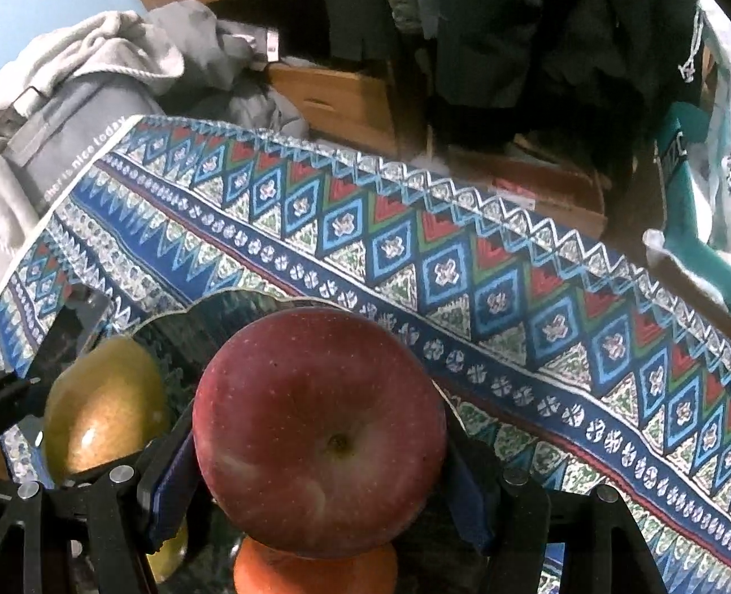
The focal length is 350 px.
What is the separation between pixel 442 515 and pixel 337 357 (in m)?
0.105

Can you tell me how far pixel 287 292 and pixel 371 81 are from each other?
0.514 meters

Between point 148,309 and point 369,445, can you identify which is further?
point 148,309

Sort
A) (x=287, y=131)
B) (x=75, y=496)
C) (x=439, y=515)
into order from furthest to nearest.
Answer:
(x=287, y=131)
(x=439, y=515)
(x=75, y=496)

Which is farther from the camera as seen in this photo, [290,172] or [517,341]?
[290,172]

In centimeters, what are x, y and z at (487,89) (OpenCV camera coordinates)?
(13.8, -22.3, 31.3)

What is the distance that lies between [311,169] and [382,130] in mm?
483

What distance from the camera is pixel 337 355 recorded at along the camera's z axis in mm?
82

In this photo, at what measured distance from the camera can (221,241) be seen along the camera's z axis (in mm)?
246

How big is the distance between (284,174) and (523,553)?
25.5 cm

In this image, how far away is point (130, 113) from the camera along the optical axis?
1.168ft

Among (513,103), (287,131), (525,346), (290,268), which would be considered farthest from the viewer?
(287,131)

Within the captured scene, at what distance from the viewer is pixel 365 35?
36.3cm

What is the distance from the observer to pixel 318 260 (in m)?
0.217

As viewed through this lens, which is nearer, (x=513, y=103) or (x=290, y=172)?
(x=290, y=172)

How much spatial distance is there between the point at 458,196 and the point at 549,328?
9.6 centimetres

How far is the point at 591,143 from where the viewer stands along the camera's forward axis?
46.8 centimetres

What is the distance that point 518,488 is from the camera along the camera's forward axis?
0.227 feet

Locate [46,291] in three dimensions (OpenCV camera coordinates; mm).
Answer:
(-344, -12, 260)

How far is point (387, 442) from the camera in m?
0.079

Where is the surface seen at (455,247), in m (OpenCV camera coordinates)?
(0.053, -0.029, 0.197)

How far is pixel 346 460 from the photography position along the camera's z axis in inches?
3.01

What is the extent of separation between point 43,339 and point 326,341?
0.347m
